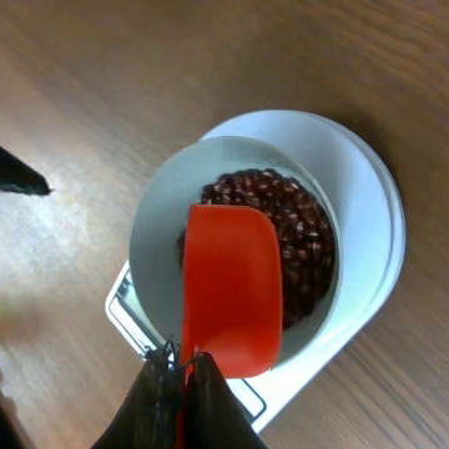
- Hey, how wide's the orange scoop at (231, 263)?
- 2.8 centimeters
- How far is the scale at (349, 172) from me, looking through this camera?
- 21.5 centimeters
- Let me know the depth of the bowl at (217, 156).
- 22.6 centimeters
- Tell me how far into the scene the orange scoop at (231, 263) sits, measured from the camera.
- 11.8 centimeters
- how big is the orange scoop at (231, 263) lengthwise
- 5.1 centimeters
